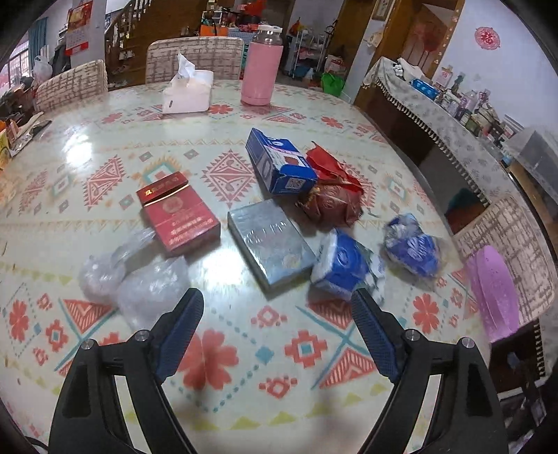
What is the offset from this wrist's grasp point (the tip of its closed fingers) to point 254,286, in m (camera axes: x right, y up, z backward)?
(-0.021, -0.013, -0.056)

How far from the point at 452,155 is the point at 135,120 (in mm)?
1289

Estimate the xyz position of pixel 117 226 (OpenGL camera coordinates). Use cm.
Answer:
(-17.5, 0.7, -18.7)

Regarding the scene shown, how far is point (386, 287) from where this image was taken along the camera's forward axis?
8.36 inches

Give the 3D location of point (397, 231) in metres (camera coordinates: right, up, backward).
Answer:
(0.138, 0.002, -0.221)

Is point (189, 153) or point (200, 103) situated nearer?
point (189, 153)

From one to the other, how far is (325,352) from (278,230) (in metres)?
0.12

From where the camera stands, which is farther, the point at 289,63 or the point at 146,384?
the point at 289,63

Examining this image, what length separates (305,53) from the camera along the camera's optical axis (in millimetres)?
2713

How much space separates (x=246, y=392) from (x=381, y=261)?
173 millimetres

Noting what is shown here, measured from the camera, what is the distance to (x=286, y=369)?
0.15 m

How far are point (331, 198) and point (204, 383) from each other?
0.688 ft

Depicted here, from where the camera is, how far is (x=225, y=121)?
341 mm

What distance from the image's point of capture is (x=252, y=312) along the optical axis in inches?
6.81

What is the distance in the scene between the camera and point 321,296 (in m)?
0.19

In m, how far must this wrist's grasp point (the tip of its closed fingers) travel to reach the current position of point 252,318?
0.06

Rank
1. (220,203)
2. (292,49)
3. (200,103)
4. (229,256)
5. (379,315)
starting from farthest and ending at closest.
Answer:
(292,49), (200,103), (220,203), (229,256), (379,315)

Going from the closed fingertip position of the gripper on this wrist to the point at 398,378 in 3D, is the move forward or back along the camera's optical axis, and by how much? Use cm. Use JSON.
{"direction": "back", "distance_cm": 7.8}

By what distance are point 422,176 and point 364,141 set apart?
157 mm

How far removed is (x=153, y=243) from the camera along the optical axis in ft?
0.61

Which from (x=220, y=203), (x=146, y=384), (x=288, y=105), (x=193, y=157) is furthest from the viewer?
(x=288, y=105)

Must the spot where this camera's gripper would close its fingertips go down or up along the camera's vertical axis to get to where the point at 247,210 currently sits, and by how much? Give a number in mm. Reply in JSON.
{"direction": "up", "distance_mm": 57}

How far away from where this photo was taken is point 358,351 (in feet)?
0.55

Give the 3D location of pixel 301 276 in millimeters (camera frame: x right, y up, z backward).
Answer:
(22, -42, -202)

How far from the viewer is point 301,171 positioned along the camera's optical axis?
8.53 inches

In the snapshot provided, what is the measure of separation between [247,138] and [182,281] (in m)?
0.25
